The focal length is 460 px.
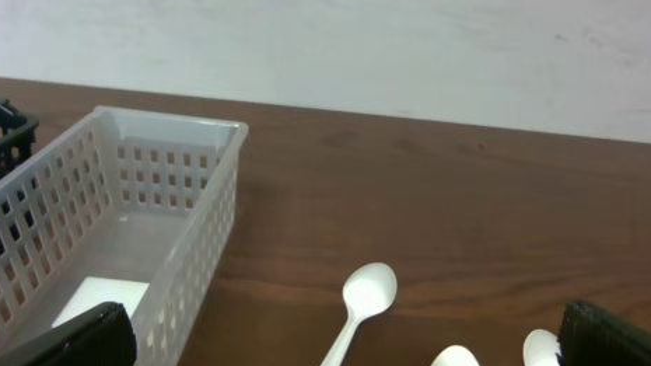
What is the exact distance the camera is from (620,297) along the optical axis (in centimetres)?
35.7

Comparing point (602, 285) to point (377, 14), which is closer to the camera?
point (602, 285)

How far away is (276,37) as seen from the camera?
0.569 m

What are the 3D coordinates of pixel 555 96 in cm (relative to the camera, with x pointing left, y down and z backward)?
(-30.8, -11.6, -59.5)

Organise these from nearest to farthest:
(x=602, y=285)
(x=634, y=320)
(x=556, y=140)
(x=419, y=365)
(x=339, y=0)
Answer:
(x=419, y=365) < (x=634, y=320) < (x=602, y=285) < (x=339, y=0) < (x=556, y=140)

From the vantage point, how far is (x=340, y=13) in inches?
21.60

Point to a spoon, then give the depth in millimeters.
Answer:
(347, 334), 304 millimeters

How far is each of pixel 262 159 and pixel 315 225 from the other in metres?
0.124

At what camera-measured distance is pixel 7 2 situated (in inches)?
22.00

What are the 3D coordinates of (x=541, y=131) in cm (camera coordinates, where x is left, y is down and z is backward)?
(-30.2, -7.3, -62.4)

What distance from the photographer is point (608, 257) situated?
0.400 metres

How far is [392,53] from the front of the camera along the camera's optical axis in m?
0.574

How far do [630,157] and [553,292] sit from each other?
33.6cm

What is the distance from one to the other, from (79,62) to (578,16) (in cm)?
63.7

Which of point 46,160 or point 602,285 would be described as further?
point 602,285

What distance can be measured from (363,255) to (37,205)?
237 mm

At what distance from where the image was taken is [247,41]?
0.573 meters

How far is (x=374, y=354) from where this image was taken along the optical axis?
0.295 m
